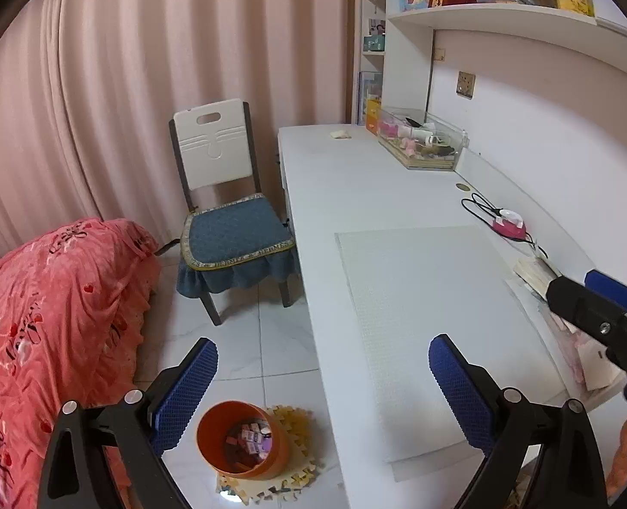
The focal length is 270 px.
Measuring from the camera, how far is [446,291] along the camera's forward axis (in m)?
0.400

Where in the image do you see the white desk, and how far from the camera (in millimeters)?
(366, 198), 621 millimeters

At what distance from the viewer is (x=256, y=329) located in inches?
45.42

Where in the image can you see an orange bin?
[240,439]

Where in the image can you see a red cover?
(52, 319)

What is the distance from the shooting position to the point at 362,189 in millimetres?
660

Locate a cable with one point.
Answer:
(491, 226)

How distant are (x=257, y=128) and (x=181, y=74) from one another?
50.3 centimetres

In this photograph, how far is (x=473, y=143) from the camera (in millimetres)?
685

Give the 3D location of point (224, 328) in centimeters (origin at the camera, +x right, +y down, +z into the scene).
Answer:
(-41.8, 34.4, 115.5)

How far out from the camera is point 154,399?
6.3 centimetres

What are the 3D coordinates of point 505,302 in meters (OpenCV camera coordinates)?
(0.341, 0.080, 0.373)

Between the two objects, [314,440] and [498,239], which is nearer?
[498,239]

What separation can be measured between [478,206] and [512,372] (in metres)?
0.485

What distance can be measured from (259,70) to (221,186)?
647 mm

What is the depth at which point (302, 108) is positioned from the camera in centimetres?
117.3

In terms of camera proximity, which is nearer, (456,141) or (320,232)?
(320,232)

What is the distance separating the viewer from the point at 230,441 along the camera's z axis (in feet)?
2.236

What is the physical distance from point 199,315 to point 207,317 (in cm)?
5.4

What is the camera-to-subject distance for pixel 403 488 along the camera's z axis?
190 mm

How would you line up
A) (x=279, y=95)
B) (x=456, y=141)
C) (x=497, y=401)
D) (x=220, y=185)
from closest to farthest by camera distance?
1. (x=497, y=401)
2. (x=456, y=141)
3. (x=279, y=95)
4. (x=220, y=185)

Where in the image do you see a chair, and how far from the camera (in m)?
[229, 215], 1.113 m

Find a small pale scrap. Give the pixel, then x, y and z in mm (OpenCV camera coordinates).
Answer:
(339, 134), at (103, -484, 986)
